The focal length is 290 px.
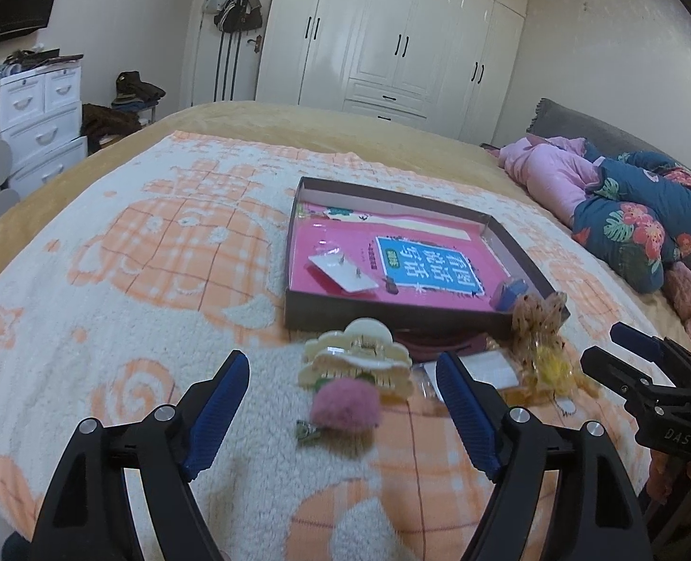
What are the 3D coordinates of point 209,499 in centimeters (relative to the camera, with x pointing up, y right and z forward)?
(-11.2, -6.9, 10.7)

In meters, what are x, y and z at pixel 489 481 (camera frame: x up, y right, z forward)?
(-0.130, 0.094, 0.139)

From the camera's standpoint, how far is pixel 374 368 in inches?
6.39

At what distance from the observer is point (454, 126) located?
2468 millimetres

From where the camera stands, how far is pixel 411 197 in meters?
0.402

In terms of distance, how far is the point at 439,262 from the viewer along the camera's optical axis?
33.6 centimetres

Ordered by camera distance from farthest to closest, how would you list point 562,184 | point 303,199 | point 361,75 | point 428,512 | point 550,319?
point 361,75 > point 562,184 > point 303,199 > point 550,319 > point 428,512

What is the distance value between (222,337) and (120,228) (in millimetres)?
207

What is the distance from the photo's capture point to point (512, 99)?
217.4cm

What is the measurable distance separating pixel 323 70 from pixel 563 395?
2.727 m

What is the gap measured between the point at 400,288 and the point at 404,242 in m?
0.089

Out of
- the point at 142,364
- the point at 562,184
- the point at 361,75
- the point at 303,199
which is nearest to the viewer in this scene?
the point at 142,364

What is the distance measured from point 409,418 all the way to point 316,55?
274.0 cm

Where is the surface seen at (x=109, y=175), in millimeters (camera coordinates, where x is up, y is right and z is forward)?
(176, -393, 346)

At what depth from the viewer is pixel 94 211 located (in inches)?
10.51

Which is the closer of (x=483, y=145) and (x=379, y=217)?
(x=379, y=217)

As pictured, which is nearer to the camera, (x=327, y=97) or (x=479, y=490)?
(x=479, y=490)

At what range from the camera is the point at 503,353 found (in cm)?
21.2

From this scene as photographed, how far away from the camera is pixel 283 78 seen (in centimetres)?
208.3

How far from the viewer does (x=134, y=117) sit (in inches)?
45.42

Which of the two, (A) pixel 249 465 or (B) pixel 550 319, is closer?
(A) pixel 249 465

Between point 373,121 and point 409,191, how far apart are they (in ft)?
3.573

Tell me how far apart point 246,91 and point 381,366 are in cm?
323.6
